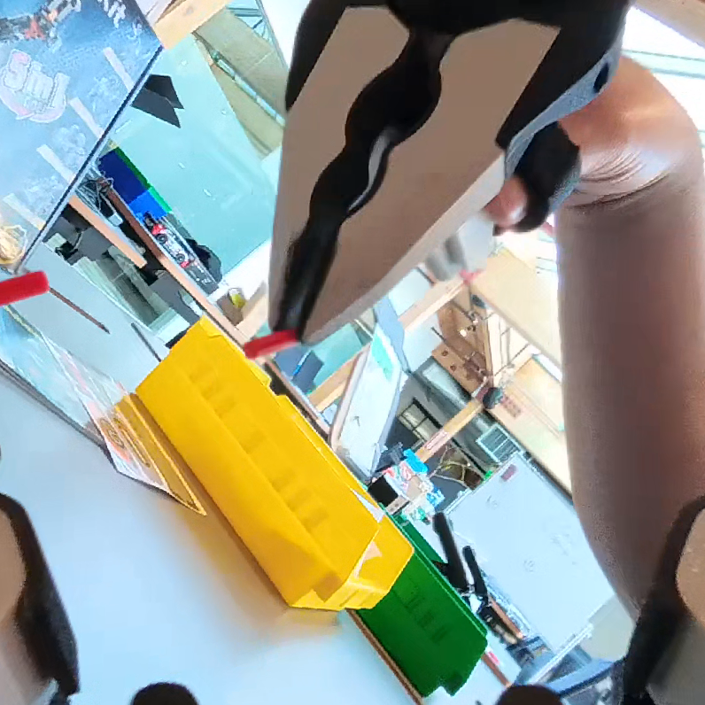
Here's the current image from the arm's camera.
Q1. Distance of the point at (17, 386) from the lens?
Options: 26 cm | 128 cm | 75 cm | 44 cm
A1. 44 cm

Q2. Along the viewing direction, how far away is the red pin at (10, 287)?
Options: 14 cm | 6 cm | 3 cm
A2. 14 cm

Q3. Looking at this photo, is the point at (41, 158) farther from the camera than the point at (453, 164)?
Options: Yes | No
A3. Yes

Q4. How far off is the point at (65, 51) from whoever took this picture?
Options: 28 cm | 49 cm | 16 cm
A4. 49 cm

